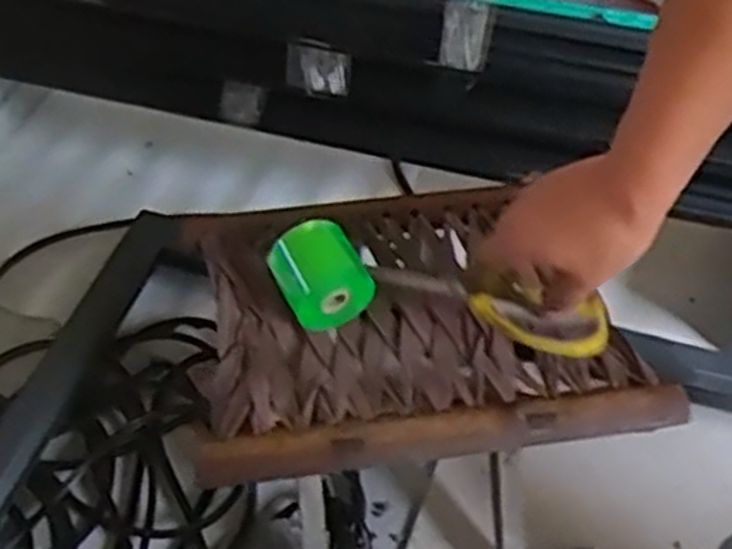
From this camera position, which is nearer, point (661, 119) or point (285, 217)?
point (661, 119)

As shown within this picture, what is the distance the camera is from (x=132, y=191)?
114.1 cm

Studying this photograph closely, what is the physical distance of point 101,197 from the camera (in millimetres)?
1130

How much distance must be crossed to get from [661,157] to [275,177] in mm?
766

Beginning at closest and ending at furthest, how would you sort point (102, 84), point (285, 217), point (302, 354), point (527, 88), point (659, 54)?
1. point (659, 54)
2. point (302, 354)
3. point (285, 217)
4. point (527, 88)
5. point (102, 84)

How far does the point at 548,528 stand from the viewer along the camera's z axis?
90.8cm

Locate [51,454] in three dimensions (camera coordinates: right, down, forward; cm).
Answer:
(-30.1, 17.3, 86.6)

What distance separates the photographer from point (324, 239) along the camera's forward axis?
64.4 centimetres

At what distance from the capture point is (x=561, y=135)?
95.9 cm

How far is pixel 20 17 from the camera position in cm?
102.0

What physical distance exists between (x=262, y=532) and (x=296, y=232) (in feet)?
1.00

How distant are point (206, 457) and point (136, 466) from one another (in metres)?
0.33

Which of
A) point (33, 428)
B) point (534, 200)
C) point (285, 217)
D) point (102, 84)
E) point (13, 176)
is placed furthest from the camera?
point (13, 176)

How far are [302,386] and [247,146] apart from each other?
64.6 centimetres

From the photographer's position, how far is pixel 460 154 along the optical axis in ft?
3.31

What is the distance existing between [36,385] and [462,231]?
0.43m

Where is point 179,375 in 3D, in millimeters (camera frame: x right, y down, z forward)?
(-189, 103, 922)

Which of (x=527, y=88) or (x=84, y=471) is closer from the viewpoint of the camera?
(x=84, y=471)

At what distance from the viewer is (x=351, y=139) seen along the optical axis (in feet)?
3.37

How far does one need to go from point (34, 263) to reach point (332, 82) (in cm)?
39.0

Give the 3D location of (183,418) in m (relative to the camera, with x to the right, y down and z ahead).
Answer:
(-0.177, 0.139, 0.883)

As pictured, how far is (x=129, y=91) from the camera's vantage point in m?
1.02

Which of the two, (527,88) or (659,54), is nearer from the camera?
(659,54)
